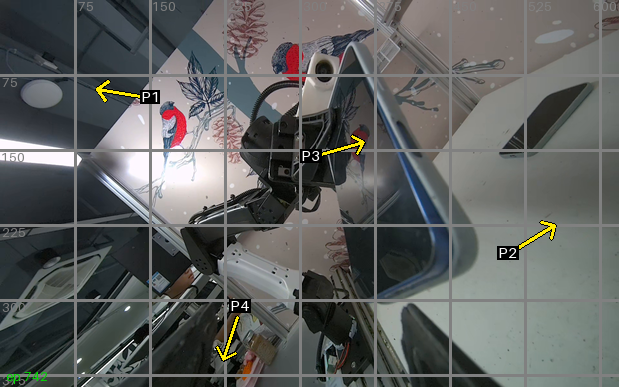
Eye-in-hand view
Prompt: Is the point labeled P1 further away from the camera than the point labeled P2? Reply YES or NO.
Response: YES

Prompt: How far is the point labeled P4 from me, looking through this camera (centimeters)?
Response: 115.3

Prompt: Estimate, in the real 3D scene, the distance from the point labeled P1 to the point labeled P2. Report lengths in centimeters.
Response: 318.2

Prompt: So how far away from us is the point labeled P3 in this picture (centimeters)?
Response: 12.4

